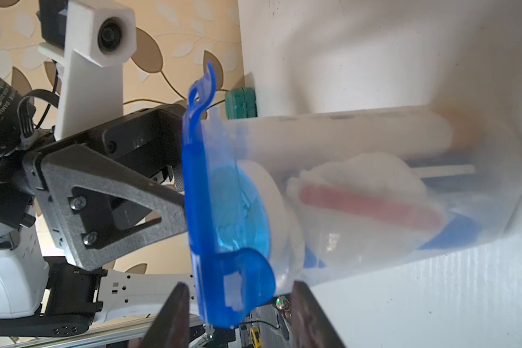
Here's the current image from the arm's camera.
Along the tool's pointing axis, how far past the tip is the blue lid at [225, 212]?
Estimated 1.7 cm.
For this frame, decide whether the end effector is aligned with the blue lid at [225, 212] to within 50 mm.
yes
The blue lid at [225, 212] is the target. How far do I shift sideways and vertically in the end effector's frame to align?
It's 0.4 cm to the left and 2.1 cm up.
